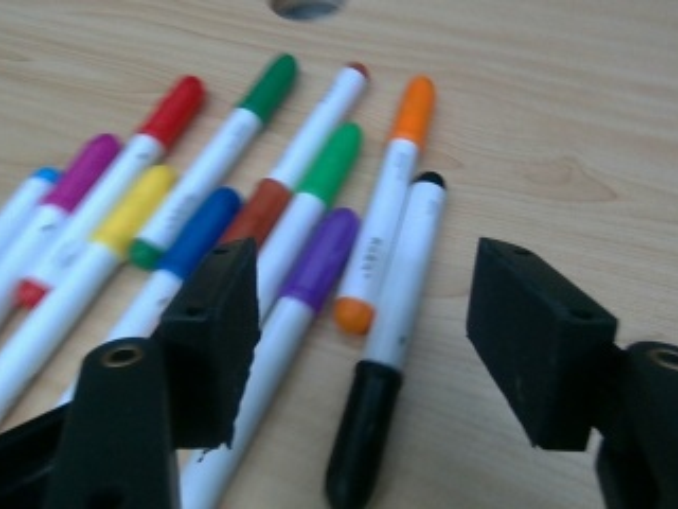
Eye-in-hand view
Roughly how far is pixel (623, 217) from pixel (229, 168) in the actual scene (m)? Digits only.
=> 0.174
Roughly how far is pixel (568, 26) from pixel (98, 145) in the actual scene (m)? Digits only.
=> 0.264
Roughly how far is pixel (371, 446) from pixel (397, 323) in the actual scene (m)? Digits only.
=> 0.042
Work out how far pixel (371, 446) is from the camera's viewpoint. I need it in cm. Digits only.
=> 14.3
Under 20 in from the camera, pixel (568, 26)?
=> yes
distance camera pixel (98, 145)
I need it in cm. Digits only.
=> 21.0
